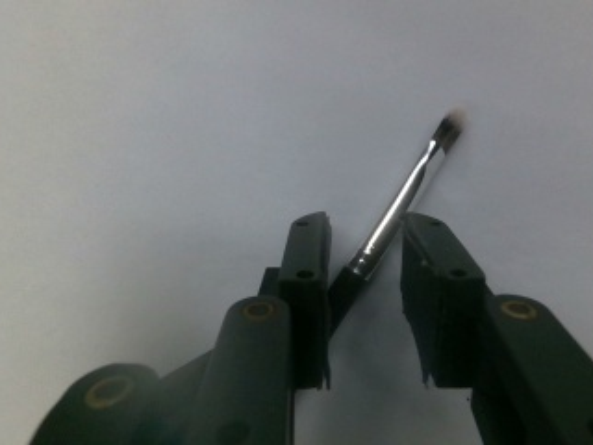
How far does the spot at pixel 338,36 lie from the point of view of this shot? Tell me briefly.
The spot at pixel 338,36 sits about 11.4 centimetres away.

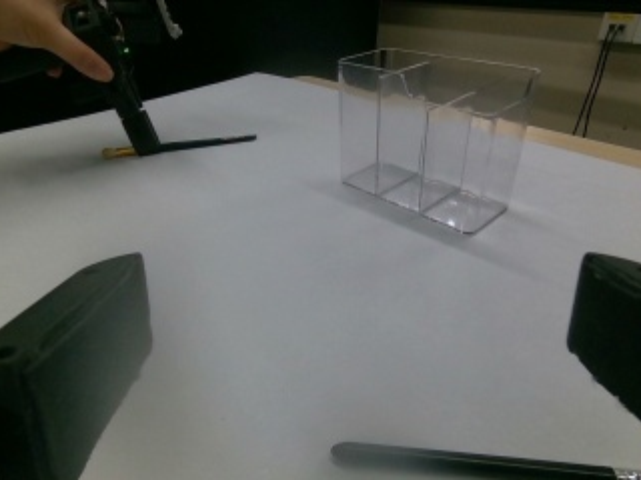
How far does the spot at pixel 55,319 lie from the point of view of this shot? Tell me briefly.
The spot at pixel 55,319 sits about 6.2 centimetres away.

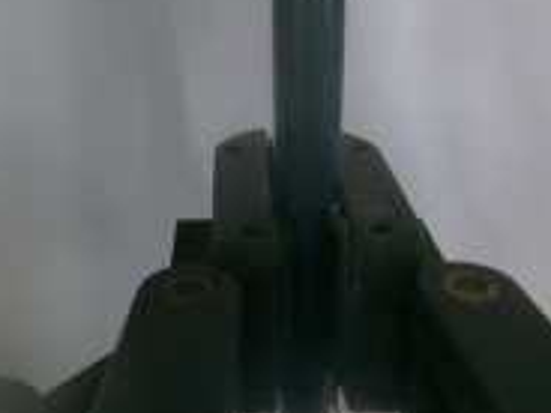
How far does the spot at pixel 244,31 lie from the point of view of this shot? Tell me briefly.
The spot at pixel 244,31 sits about 14.6 centimetres away.

